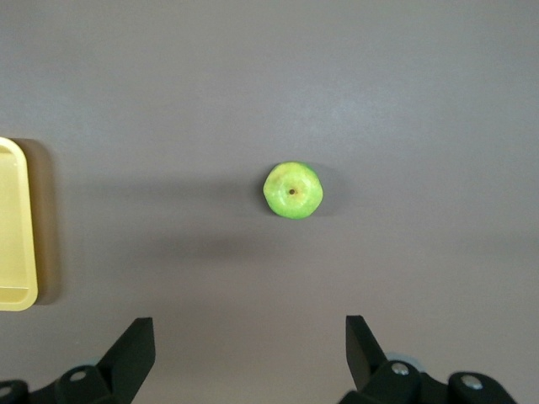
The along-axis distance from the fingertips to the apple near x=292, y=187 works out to 257 mm.
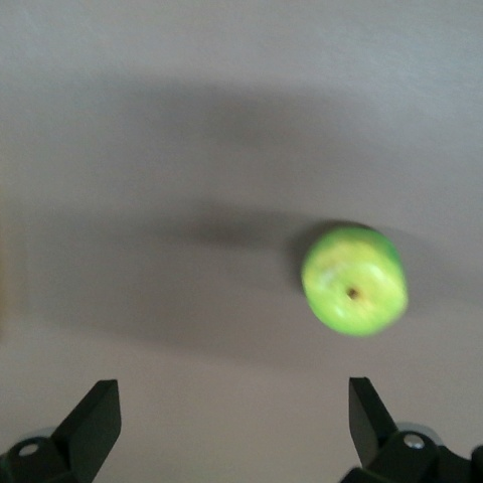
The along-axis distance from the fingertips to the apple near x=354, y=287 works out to 118 mm.
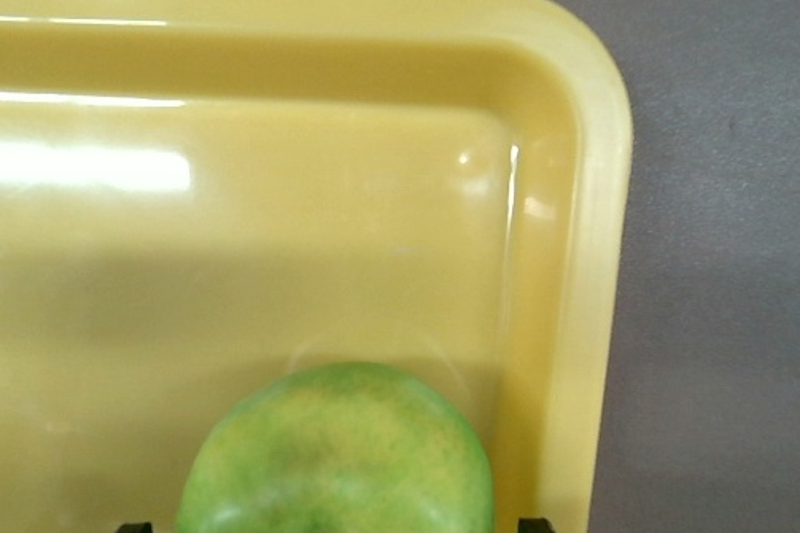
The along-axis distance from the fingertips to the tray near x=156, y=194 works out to 33 mm.
